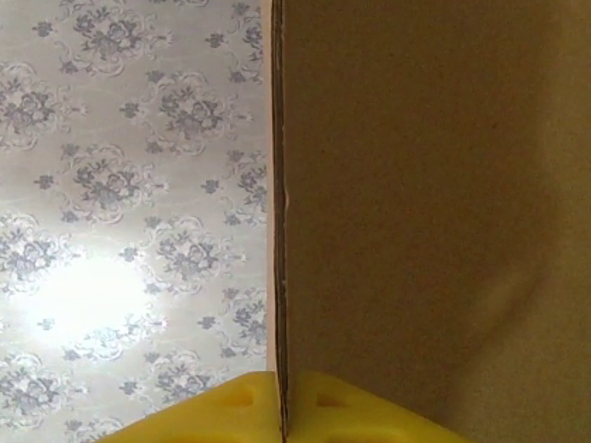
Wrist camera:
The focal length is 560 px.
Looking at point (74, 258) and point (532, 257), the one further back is point (74, 258).
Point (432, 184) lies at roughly 153 millimetres from the camera.
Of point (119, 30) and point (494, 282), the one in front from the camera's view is point (494, 282).
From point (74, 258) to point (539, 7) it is 384 millimetres.
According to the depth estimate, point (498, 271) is 162 millimetres from the camera.
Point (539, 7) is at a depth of 168 millimetres.
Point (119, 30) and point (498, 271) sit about 356 millimetres from each other.
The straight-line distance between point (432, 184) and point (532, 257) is 41 millimetres.
